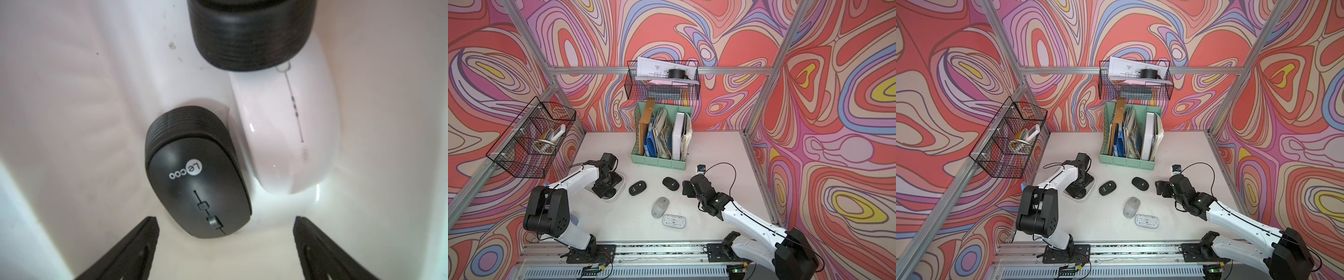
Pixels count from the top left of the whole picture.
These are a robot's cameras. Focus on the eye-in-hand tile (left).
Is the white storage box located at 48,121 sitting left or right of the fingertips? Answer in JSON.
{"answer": "left"}
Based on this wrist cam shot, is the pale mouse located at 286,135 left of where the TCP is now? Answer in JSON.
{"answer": false}
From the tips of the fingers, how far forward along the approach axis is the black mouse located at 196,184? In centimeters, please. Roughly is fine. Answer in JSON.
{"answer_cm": 1}
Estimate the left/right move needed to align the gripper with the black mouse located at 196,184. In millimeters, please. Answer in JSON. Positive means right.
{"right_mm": -18}
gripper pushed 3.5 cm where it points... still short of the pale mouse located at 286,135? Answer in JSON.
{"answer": false}
